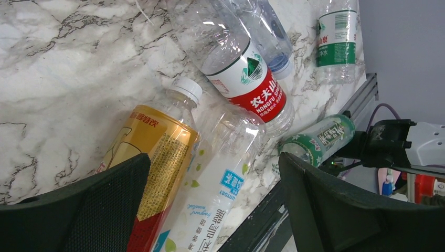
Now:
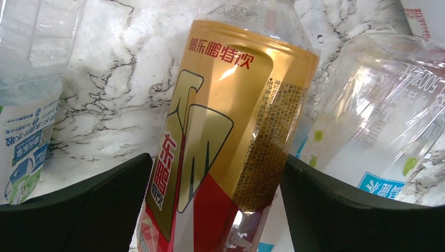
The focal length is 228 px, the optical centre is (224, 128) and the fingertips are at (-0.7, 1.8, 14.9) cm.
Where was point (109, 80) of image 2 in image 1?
[13, 184]
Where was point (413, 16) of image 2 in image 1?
[217, 83]
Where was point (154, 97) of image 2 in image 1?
[60, 183]
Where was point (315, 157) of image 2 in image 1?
[200, 164]
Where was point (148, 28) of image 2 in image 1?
[43, 134]
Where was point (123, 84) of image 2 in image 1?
[28, 182]
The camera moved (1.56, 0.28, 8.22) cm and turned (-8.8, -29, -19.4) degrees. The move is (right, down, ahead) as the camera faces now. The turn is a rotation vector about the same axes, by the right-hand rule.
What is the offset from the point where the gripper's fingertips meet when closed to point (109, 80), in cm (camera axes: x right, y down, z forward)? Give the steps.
Same point in image 1: (13, 184)
Lens distortion: small
With the camera's turn undone = (13, 184) rotated by (8.8, 29, 19.4) degrees = (168, 101)
Shift in x = 168 − 109 = 59 px
Pixels from centre = 168 − 224 = -56 px
Depth = (focal length × move right − pixels from centre × move ahead) ÷ shift = (228 × 1.56 − (-56) × 8.22) ÷ 59 = (355.68 − (-460.32)) ÷ 59 = 816 ÷ 59 = 13.8 cm
Right of the camera = (x − centre x) × depth ÷ focal length = (109 − 224) × 13.8 ÷ 228 = -7.0 cm
Down from the camera = (y − centre y) × depth ÷ focal length = (80 − 128) × 13.8 ÷ 228 = -2.9 cm
From the fingertips = (right, down, depth) − fingertips = (-7.0, -2.9, 13.8) − (-0.7, 1.8, 14.9) = (-6.3, -4.7, -1.1) cm
Between the fingers? no
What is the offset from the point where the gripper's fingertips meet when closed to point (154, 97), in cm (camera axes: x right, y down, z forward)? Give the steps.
Same point in image 1: (60, 183)
Lens distortion: small
With the camera's turn undone = (60, 183) rotated by (8.8, 29, 19.4) degrees = (195, 111)
Shift in x = 195 − 154 = 41 px
Pixels from centre = 195 − 224 = -29 px
Depth = (focal length × move right − pixels from centre × move ahead) ÷ shift = (228 × 1.56 − (-29) × 8.22) ÷ 41 = (355.68 − (-238.38)) ÷ 41 = 594.06 ÷ 41 = 14.5 cm
Right of the camera = (x − centre x) × depth ÷ focal length = (154 − 224) × 14.5 ÷ 228 = -4.5 cm
Down from the camera = (y − centre y) × depth ÷ focal length = (97 − 128) × 14.5 ÷ 228 = -2.0 cm
From the fingertips = (right, down, depth) − fingertips = (-4.5, -2.0, 14.5) − (-0.7, 1.8, 14.9) = (-3.8, -3.8, -0.4) cm
Between the fingers? no
